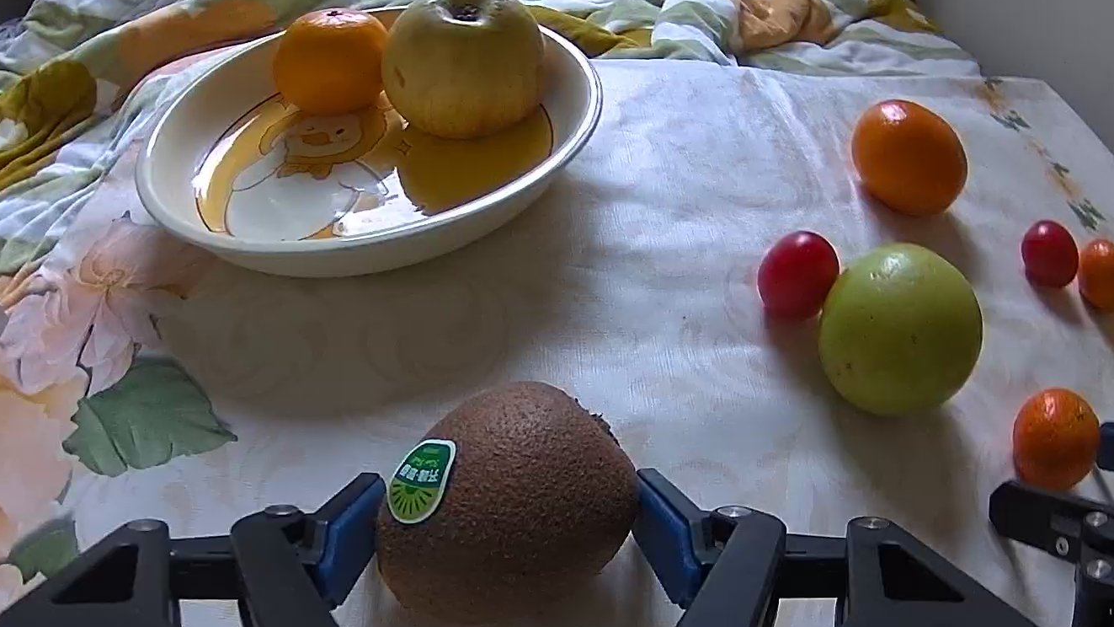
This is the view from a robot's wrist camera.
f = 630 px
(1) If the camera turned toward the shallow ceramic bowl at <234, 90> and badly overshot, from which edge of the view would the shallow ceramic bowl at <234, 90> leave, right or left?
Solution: Right.
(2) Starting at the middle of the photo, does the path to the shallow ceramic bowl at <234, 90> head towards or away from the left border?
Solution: Towards.
